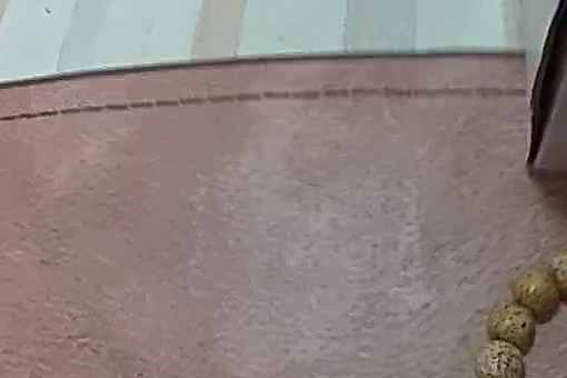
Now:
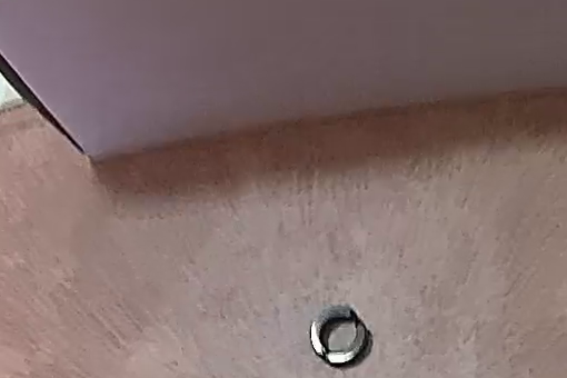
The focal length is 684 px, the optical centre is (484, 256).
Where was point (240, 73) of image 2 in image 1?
out of view
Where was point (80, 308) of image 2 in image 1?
out of view
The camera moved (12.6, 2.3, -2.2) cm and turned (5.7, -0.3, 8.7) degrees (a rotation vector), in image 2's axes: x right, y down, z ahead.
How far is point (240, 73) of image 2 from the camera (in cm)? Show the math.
Same point in image 1: out of view, so can't triangulate
Depth ≈ 15.6 cm
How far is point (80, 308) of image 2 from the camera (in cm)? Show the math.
Same point in image 1: out of view, so can't triangulate
Depth ≈ 15.9 cm
